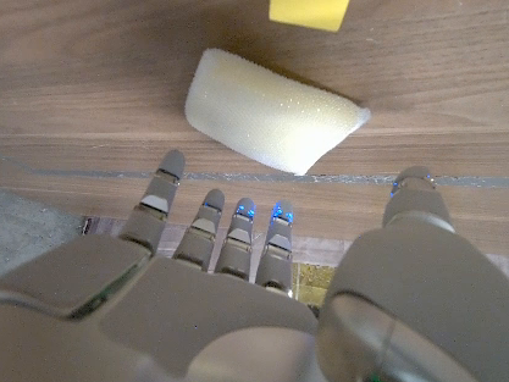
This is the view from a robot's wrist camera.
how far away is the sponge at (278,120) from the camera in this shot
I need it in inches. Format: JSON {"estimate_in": 6.5}
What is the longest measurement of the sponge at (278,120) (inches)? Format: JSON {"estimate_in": 3.8}
